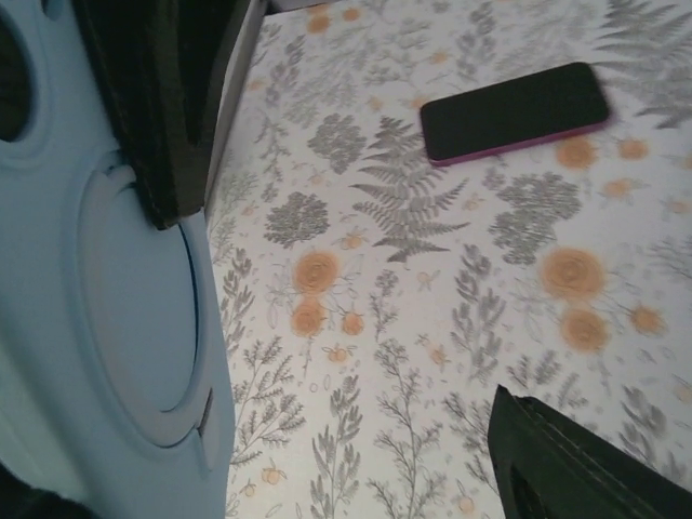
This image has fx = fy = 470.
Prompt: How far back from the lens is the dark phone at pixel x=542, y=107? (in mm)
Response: Around 382 millimetres

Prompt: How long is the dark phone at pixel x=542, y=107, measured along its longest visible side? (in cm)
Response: Around 14.4 centimetres

